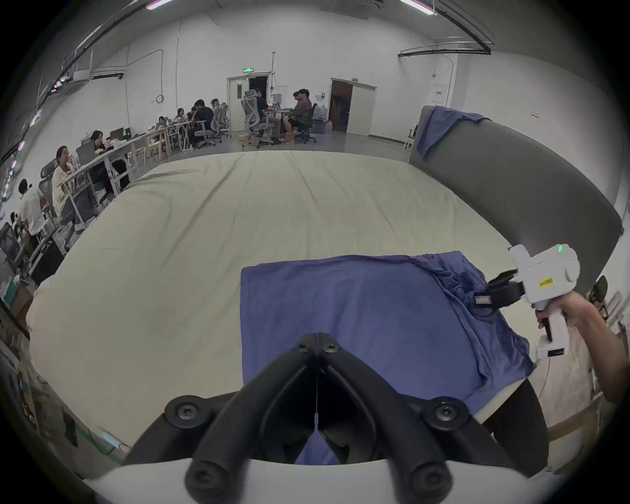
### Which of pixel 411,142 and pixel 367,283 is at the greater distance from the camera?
pixel 411,142

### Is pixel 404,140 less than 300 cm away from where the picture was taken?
No

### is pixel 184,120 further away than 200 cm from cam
Yes

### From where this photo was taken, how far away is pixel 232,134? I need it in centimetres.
463

